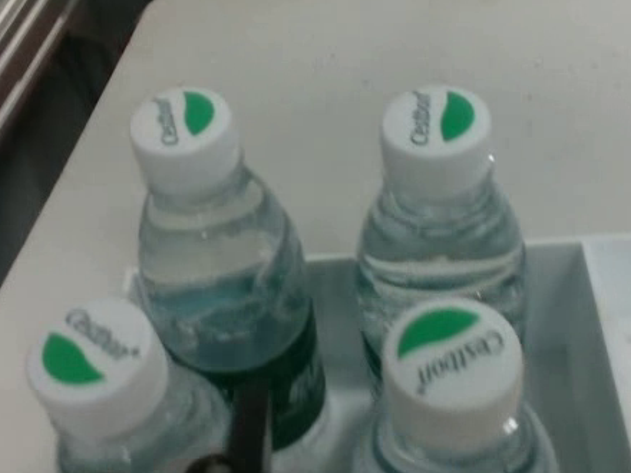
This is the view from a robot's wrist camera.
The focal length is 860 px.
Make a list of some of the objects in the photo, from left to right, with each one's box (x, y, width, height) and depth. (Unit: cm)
1. clear plastic water bottle: [131, 87, 195, 365], 28.4 cm
2. clear plastic water bottle: [357, 86, 169, 302], 26.1 cm

